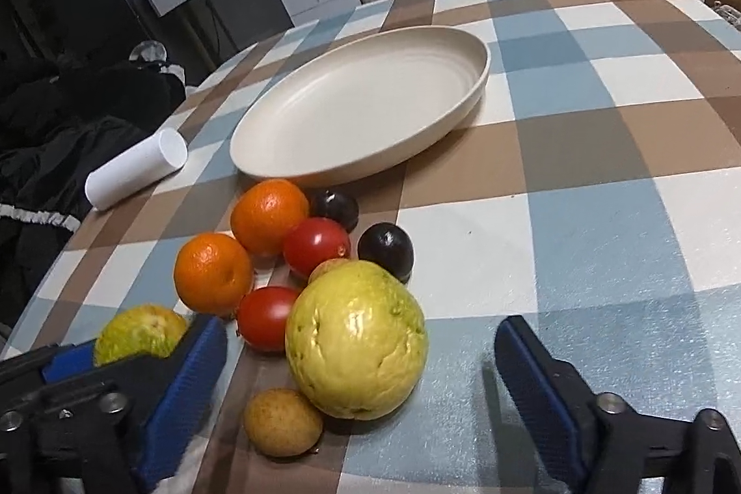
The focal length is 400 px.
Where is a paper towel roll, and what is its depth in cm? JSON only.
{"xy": [158, 154], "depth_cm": 34.2}
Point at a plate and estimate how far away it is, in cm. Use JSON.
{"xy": [364, 107], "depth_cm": 29.6}
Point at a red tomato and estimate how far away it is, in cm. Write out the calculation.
Position in the image: (317, 239)
Edges: (285, 260), (343, 228)
Size in the image = √((343 - 285)² + (260 - 228)²) = 66 px
Real size ≈ 3.1 cm
Distance from the camera = focal length × real size / size in the image = 400 × 3.1 / 66 = 18.8 cm
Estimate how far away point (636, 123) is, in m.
0.18
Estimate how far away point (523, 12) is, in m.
0.34
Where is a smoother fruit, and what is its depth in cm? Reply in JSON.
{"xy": [212, 266], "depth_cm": 17.9}
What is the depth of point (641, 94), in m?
0.20
